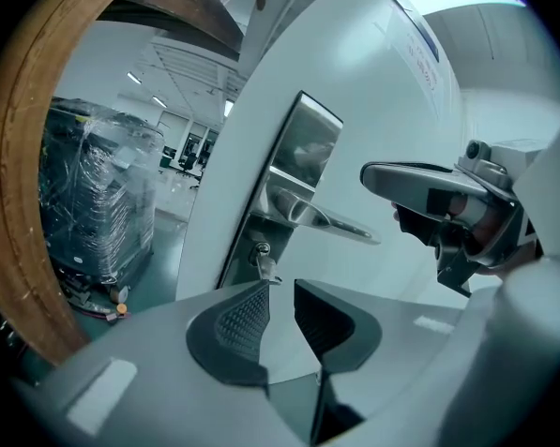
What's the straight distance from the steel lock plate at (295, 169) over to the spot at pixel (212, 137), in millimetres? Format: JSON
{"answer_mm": 4907}
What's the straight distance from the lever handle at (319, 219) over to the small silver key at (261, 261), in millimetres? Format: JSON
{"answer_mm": 83}
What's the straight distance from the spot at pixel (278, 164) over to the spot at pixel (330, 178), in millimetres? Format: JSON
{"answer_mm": 78}
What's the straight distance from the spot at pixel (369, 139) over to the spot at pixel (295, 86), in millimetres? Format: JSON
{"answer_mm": 131}
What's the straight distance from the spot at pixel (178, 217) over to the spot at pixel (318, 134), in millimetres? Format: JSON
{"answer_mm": 2213}
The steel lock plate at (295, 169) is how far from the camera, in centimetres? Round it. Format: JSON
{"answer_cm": 15}
